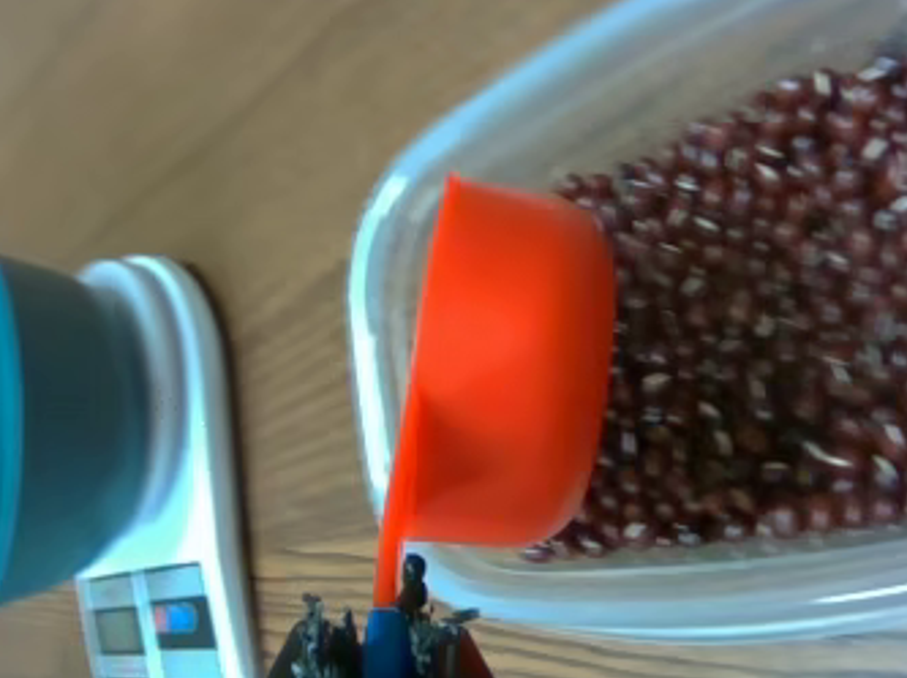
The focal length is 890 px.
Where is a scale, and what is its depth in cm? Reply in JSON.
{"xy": [164, 611], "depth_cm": 41.9}
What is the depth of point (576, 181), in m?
0.216
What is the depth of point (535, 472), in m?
0.135
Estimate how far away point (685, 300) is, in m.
0.198
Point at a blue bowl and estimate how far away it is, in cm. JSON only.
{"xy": [31, 377], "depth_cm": 34.5}
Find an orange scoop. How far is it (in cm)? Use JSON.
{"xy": [510, 355], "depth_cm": 13.2}
